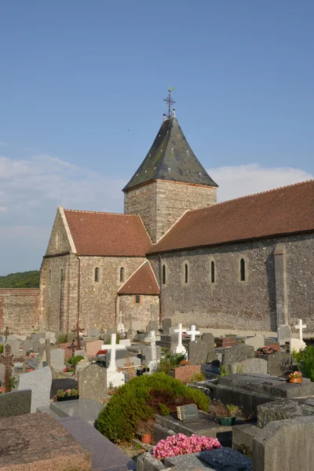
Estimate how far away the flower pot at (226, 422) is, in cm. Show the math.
Edges: (218, 421), (235, 421)
True size ≈ 25.8 cm
Size in pixels = 235 − 218 = 17 px
Focal length ≈ 460 px
Depth = focal length × true size / size in pixels = 460 × 25.8 / 17 = 698.1 cm
